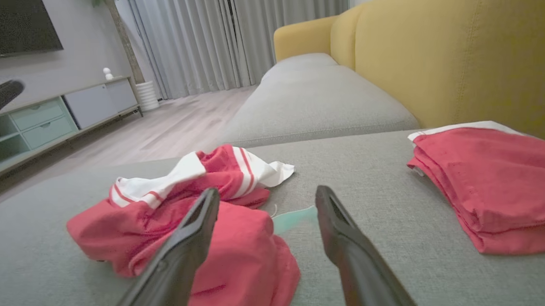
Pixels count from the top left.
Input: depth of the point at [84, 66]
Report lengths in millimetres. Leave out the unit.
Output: 2639
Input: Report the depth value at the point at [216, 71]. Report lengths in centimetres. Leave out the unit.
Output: 375.3
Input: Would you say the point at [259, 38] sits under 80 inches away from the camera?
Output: No
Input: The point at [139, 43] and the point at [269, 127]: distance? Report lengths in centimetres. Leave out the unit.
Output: 394.5
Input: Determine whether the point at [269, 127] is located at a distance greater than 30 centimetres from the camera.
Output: Yes
